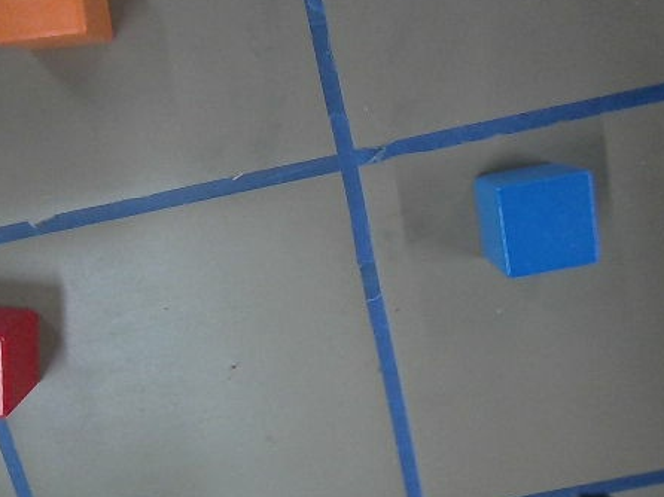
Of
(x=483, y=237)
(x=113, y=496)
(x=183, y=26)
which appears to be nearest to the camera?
(x=183, y=26)

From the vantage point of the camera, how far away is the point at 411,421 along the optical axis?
0.431 metres

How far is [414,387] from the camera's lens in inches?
16.79

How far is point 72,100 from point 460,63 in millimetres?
219

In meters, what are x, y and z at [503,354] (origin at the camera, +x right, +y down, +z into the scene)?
(0.105, 0.065, 0.423)

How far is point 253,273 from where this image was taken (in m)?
0.409

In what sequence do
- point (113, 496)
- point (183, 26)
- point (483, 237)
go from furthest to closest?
point (113, 496) > point (483, 237) > point (183, 26)

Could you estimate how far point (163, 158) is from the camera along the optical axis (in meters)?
0.393

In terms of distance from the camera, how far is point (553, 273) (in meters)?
0.413

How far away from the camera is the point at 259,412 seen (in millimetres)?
427

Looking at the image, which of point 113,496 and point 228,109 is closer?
point 228,109

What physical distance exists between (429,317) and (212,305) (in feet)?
0.431

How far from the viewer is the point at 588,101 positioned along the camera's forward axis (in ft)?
1.289

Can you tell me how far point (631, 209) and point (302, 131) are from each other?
7.74 inches

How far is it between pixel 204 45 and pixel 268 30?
0.036m

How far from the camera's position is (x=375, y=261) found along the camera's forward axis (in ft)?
1.342

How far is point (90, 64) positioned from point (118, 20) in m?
0.029

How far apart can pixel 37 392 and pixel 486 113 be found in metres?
0.318

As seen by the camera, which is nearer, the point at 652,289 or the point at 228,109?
the point at 228,109

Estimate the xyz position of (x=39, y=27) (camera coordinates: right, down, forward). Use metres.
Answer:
(-0.143, -0.108, 0.333)

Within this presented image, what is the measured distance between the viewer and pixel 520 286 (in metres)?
0.414

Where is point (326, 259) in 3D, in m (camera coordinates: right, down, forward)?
(-0.003, 0.007, 0.408)
